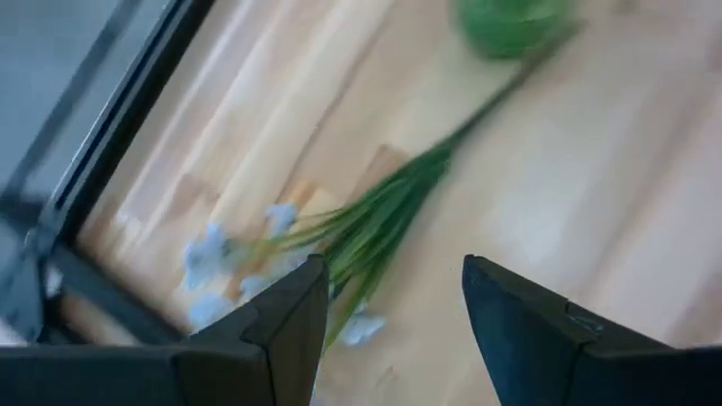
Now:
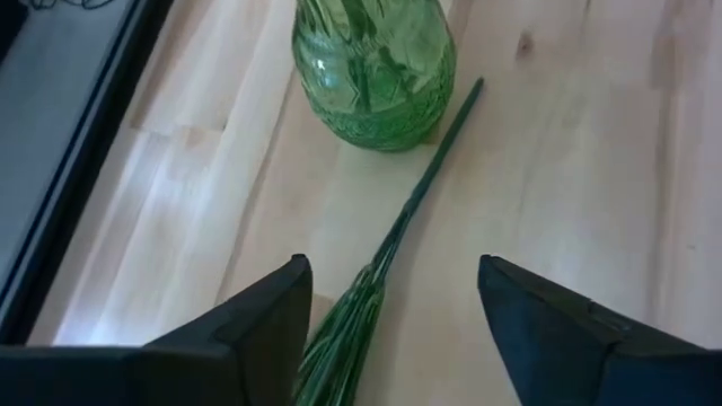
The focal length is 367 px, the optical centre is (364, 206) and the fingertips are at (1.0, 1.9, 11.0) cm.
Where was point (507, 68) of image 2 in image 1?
[608, 18]
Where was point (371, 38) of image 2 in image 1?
out of view
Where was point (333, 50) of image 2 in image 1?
out of view
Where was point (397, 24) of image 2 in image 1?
out of view
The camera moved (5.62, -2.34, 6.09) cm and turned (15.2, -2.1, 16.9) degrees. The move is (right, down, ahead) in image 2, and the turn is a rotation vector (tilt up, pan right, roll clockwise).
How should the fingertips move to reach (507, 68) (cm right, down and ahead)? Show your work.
In image 1: (608, 18)
Lens distortion: small
With the camera's turn undone = (608, 18) rotated by (-15.2, 2.1, -16.9) degrees = (552, 68)
Shift in x = 552 - 507 = 45 px
Pixels from centre = 552 - 364 = 188 px
Depth = (focal length * move right - pixels from centre * move ahead) / shift = (367 * 5.62 - 188 * 6.09) / 45 = (2062.54 - 1144.92) / 45 = 917.62 / 45 = 20.4 cm
Right of the camera = (x - centre x) * depth / focal length = (507 - 364) * 20.4 / 367 = 7.9 cm
Down from the camera = (y - centre y) * depth / focal length = (68 - 206) * 20.4 / 367 = -7.7 cm
Offset = (right, down, depth) - fingertips = (7.9, -7.7, 20.4) - (1.0, 1.9, 11.0) = (6.9, -9.6, 9.4) cm
Between the fingers? no
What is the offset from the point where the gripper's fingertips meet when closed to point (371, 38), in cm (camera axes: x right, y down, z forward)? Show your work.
In image 1: out of view, so can't triangulate
Estimated depth ≈ 13.9 cm
Right of the camera = (x - centre x) * depth / focal length = (371 - 364) * 13.9 / 367 = 0.3 cm
Down from the camera = (y - centre y) * depth / focal length = (38 - 206) * 13.9 / 367 = -6.4 cm
Offset = (right, down, depth) - fingertips = (0.3, -6.4, 13.9) - (1.0, 1.9, 11.0) = (-0.7, -8.3, 2.9) cm
Between the fingers? no
